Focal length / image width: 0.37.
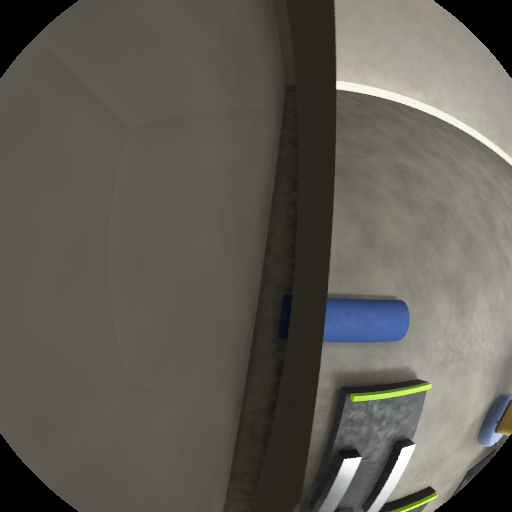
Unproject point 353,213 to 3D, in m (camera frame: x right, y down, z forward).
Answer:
(0.706, -0.308, 1.210)

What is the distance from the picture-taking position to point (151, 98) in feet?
0.558

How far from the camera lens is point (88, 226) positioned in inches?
5.33

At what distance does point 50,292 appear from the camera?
0.092 m

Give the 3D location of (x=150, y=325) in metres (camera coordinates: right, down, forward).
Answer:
(-0.158, 0.104, 0.238)

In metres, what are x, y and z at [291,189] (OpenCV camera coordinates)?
(0.276, -0.516, 1.377)

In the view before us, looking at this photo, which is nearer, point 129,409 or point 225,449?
point 129,409

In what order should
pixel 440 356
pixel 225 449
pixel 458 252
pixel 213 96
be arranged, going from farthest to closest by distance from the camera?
pixel 458 252 → pixel 440 356 → pixel 225 449 → pixel 213 96

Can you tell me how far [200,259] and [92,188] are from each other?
274 mm

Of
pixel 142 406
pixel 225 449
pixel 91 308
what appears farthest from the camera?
pixel 225 449

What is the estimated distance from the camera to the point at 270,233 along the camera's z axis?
4.109ft

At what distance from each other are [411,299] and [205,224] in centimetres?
127.7

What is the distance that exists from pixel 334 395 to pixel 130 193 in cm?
120.9

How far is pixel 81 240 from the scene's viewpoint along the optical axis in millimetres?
128

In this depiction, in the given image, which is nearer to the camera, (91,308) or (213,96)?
(91,308)

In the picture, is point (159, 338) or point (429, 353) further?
point (429, 353)

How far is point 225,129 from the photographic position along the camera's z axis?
0.433m

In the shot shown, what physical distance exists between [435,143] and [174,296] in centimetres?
338.3

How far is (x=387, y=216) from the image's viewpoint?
1154 millimetres

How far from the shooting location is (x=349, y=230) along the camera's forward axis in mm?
1165

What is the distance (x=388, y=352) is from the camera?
0.816 m

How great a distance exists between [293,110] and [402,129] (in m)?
1.564

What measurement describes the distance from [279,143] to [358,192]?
933 millimetres
